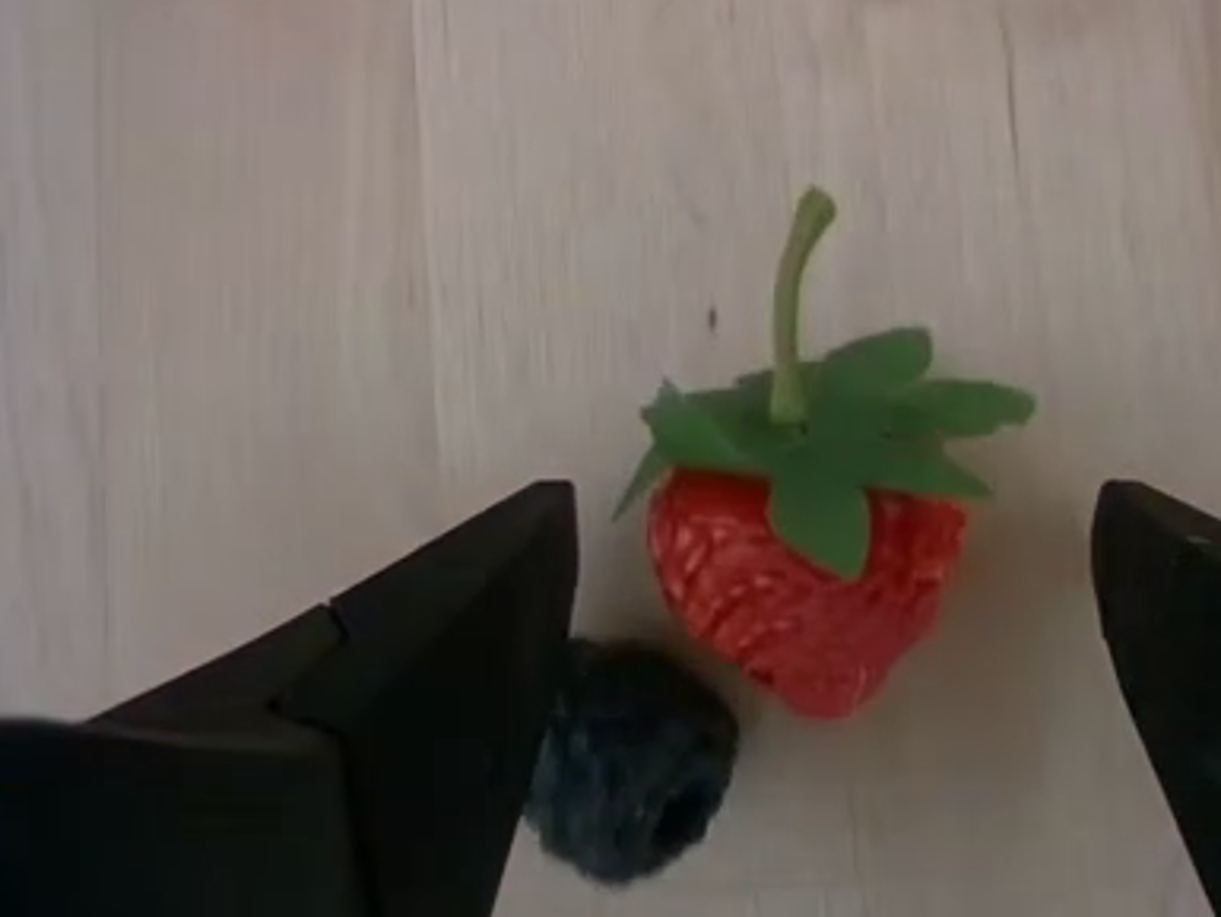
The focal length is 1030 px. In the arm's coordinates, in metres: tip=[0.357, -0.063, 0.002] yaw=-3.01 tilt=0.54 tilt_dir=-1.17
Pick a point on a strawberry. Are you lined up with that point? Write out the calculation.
Strawberry: pixel (803, 553)
Spot straight below the gripper: (843, 535)
Gap right in the image ≈ -0.002 m
Gap up in the image ≈ -0.002 m
Image right, in the arm's axes = (cos(yaw), sin(yaw)) = (cos(-3.01), sin(-3.01)) = (-0.991, -0.131)
Image up, in the arm's axes = (-sin(yaw), cos(yaw)) = (0.131, -0.991)
Move = gap right × image right + gap up × image up = -0.002 × (-0.991, -0.131) + (-0.002) × (0.131, -0.991) = (0.002, 0.002) m
New position = tip + move = (0.357, -0.063) + (0.002, 0.002) = (0.359, -0.061) m
Length of the move = √(0.002² + 0.002²) = 0.003 m
Lined up (within 0.02 m)? 0.003 < 0.02, so yes
